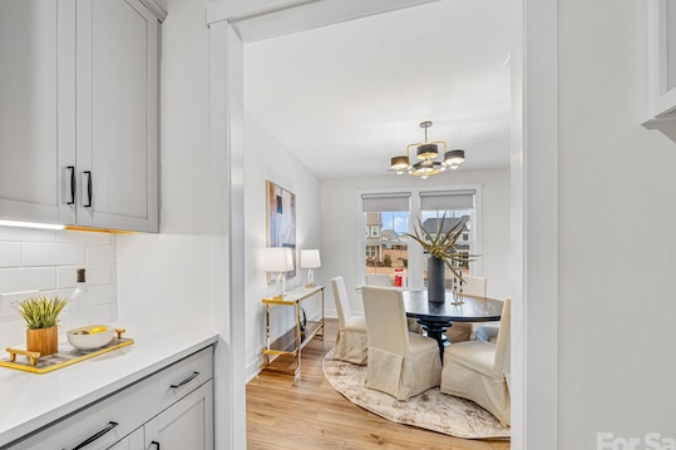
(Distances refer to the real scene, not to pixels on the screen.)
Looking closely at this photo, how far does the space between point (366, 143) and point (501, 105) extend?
1505 millimetres

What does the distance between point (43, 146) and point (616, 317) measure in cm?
178

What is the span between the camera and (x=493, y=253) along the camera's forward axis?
17.5 feet

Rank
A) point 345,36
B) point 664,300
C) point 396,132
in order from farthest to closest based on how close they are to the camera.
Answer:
1. point 396,132
2. point 345,36
3. point 664,300

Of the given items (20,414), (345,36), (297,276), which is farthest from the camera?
(297,276)

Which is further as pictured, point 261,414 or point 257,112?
point 257,112

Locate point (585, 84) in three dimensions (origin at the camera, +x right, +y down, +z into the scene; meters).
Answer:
(0.72, -0.41, 0.98)

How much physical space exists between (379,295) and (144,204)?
188cm

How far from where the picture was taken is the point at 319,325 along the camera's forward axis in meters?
4.44

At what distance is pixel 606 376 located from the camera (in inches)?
36.3

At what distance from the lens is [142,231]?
127 centimetres

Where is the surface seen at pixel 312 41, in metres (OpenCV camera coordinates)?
(-0.16, -1.14, 2.03)

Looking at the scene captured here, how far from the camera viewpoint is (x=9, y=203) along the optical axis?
2.75 feet

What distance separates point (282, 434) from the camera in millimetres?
2068

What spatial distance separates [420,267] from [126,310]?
4.82 meters

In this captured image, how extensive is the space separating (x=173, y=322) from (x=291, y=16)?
4.47 feet

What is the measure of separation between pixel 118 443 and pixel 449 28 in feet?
8.00

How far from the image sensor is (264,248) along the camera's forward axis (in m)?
3.38

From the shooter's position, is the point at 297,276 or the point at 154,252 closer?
the point at 154,252

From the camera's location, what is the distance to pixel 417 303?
3082 mm

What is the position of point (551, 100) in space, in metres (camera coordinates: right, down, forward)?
(0.63, -0.37, 0.99)

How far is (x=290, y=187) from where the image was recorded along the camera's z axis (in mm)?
4260

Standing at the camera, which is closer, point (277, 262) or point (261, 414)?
point (261, 414)
